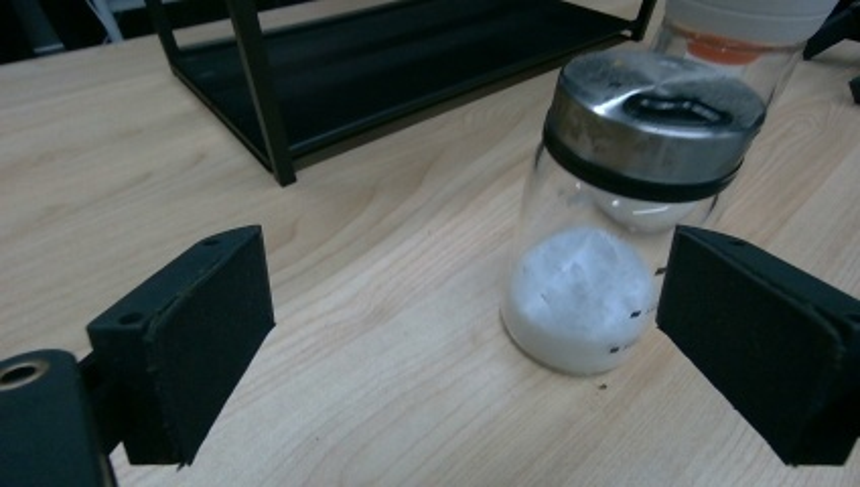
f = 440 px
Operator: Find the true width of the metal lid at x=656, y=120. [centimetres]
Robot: 4.5 cm
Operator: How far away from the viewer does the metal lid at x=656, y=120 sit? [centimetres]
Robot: Its depth is about 9.7 cm.
